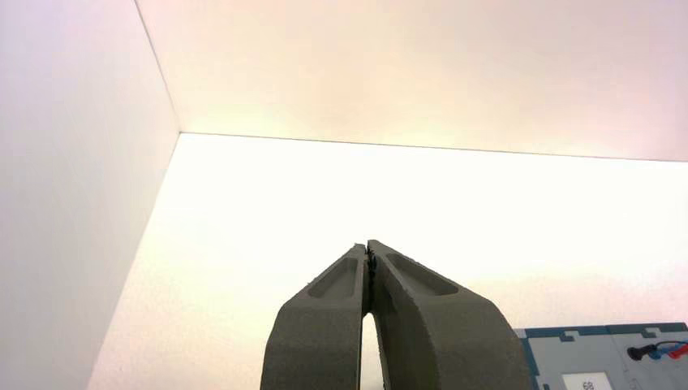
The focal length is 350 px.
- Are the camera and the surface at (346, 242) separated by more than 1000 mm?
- No
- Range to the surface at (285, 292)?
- 475 mm
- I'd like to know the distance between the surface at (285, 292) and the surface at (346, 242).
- 115 mm
